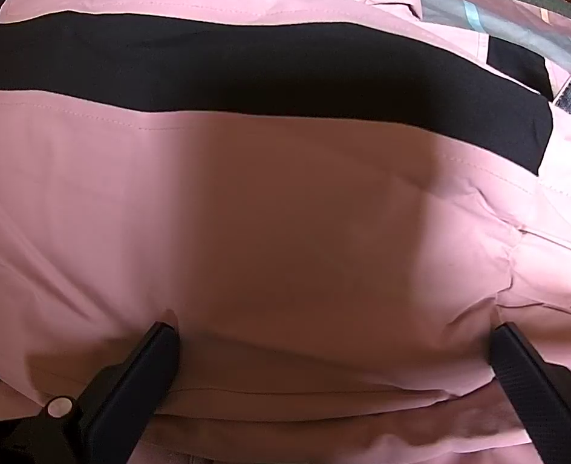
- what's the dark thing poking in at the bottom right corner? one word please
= gripper
- Now find how far the spot at column 417, row 116 is from the pink jacket at column 253, row 203. [m]
= 0.056
- Estimate the distance from the camera to the pink jacket at column 253, row 203. [m]
= 0.107
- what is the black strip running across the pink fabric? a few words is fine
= a black fabric band
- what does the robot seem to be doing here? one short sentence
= it seems to be handling or folding a piece of clothing.
- Tell me the distance between the spot at column 180, row 385 and the spot at column 501, row 193. [m]
= 0.116
- Please report the distance between the lens and the spot at column 417, row 116. [m]
= 0.106
